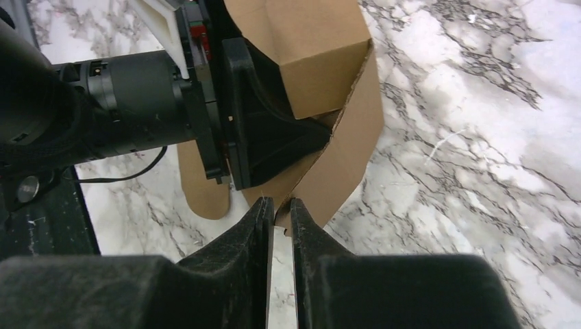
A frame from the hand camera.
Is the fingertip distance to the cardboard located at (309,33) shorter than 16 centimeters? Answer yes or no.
yes
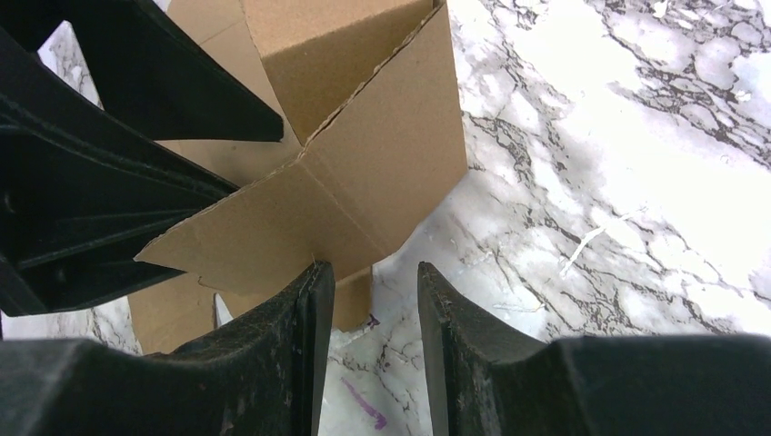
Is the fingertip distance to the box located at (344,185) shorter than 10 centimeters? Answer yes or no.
yes
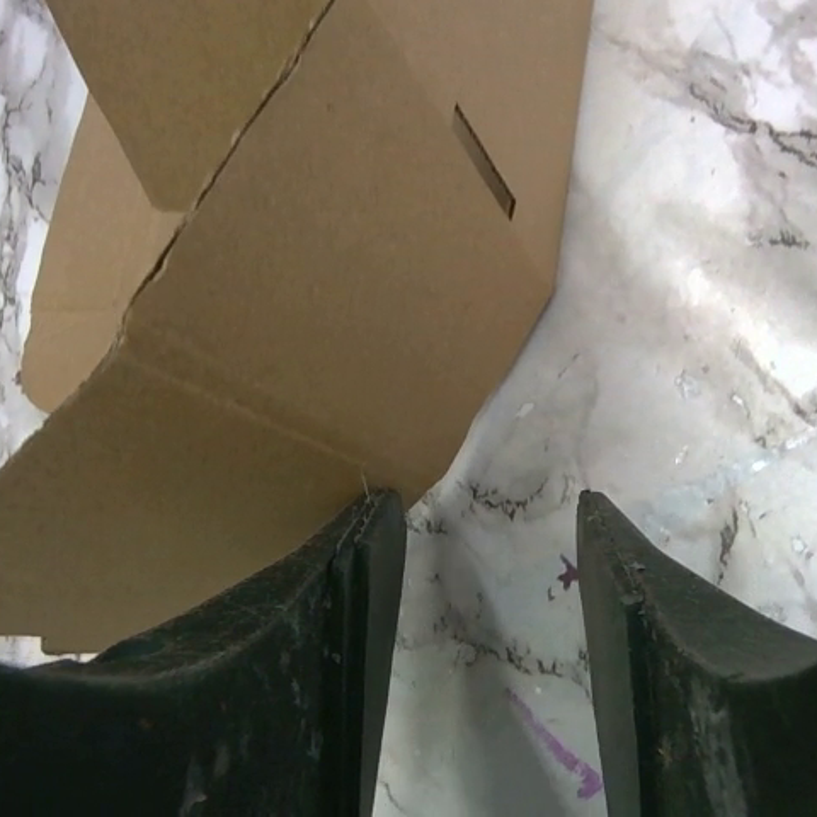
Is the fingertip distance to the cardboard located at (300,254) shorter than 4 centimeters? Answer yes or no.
no
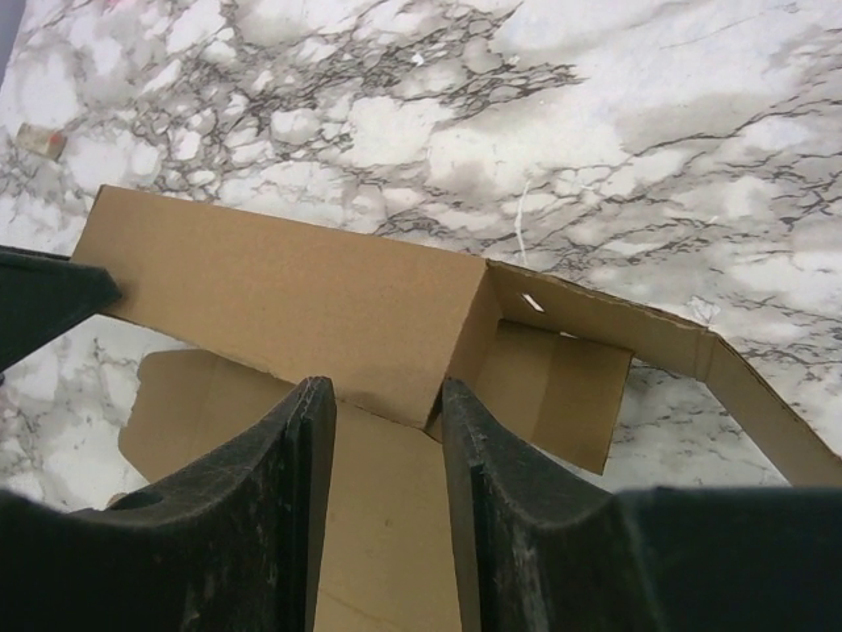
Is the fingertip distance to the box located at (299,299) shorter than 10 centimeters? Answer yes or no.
yes
